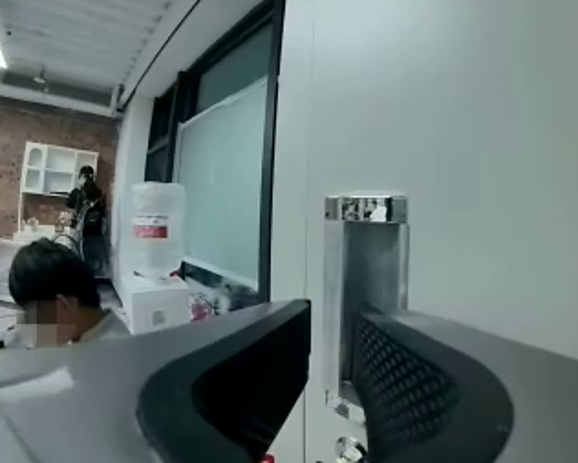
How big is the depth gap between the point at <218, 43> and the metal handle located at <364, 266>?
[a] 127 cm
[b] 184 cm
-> b
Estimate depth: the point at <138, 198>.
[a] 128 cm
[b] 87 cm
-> a
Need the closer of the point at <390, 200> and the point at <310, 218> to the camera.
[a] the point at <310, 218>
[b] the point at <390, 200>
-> b
